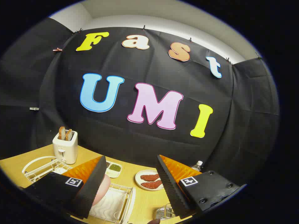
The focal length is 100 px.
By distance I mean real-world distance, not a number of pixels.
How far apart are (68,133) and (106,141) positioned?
0.973ft

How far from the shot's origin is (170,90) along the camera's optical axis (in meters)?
0.728

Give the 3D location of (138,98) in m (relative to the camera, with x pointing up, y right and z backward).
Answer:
(0.105, -0.072, -0.694)

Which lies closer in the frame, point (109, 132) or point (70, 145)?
point (70, 145)

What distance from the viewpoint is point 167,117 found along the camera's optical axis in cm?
72.2

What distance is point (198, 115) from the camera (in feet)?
2.501

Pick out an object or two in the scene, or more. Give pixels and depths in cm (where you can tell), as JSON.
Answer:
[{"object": "pink plate", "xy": [103, 188]}, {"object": "white dish rack", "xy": [118, 202]}, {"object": "small divided dish", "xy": [113, 169], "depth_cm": 46.6}, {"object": "toaster", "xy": [65, 147], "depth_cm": 33.1}, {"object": "wooden table", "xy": [86, 155], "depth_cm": 51.4}, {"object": "wire basket", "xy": [165, 212]}]

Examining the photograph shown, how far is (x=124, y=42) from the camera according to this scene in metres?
0.684

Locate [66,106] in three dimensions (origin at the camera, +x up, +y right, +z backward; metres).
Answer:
(0.056, -0.646, -0.615)

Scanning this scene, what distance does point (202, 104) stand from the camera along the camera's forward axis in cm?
76.6

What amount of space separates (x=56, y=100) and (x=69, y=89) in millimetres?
185

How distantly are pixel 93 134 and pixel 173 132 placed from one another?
23.56 inches

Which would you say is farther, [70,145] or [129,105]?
[129,105]

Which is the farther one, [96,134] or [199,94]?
[199,94]

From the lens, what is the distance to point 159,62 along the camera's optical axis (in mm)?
720

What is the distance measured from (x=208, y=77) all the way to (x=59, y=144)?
1.183 metres

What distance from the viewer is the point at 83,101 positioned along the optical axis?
2.078ft

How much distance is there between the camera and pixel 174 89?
0.733 metres
